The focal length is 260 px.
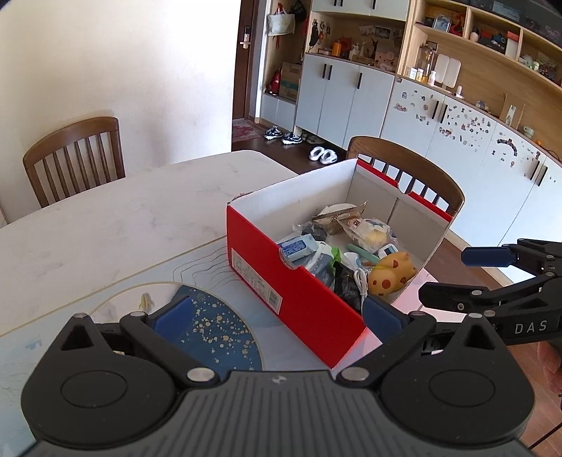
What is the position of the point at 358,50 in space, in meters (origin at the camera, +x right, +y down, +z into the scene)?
(0.738, -1.698, 1.922)

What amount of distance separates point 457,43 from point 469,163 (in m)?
0.948

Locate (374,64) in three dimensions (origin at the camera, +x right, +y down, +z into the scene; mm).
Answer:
(806, -1426, 1769)

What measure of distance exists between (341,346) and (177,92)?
119.5 cm

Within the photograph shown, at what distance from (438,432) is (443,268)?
183.5cm

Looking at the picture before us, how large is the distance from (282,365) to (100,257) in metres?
0.318

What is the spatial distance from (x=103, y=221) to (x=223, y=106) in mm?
1012

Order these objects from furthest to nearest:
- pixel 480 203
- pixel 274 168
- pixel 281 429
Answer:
pixel 480 203 > pixel 274 168 > pixel 281 429

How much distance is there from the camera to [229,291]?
1.122ft

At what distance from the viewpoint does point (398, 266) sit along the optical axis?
0.326 meters

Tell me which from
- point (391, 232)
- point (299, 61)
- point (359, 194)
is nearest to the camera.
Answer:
point (391, 232)

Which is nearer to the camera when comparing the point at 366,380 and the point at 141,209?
the point at 366,380

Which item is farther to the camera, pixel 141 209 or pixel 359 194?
pixel 359 194

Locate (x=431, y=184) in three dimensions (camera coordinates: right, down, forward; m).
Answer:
(0.494, -0.160, 0.734)

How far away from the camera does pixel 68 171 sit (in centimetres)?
81.3

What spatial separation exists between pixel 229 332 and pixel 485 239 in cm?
195.0

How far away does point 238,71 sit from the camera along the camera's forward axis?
2.632 meters

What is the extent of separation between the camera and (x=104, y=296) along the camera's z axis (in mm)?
299

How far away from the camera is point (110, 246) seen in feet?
1.212

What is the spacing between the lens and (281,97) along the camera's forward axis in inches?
101.07

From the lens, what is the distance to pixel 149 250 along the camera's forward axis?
0.375 m

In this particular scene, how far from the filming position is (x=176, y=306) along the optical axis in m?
0.114

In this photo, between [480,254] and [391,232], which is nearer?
[480,254]
